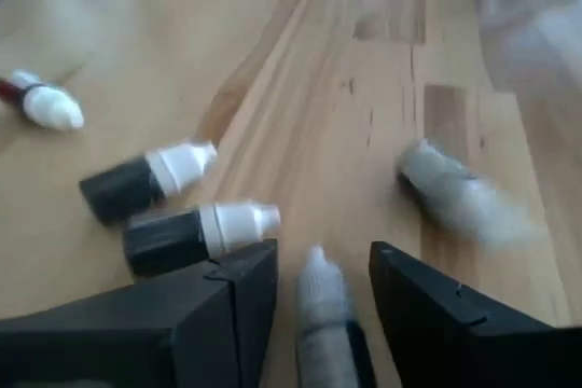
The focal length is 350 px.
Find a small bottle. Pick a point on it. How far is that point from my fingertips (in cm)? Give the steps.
Where the fingertips would meet: at (329, 255), depth ~ 10.9 cm
Small bottle: at (129, 188), depth ~ 12.3 cm
Forward = object depth - fingertip depth = 12.3 - 10.9 = 1.4 cm
Right of the fingertips ~ -6.9 cm
Down from the fingertips ~ -2.1 cm
Distance = sqrt(forward**2 + right**2 + down**2) = sqrt(1.4**2 + (-6.9)**2 + (-2.1)**2) = 7.3 cm
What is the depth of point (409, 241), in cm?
12.3
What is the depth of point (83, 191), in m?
0.120
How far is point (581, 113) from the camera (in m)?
0.165
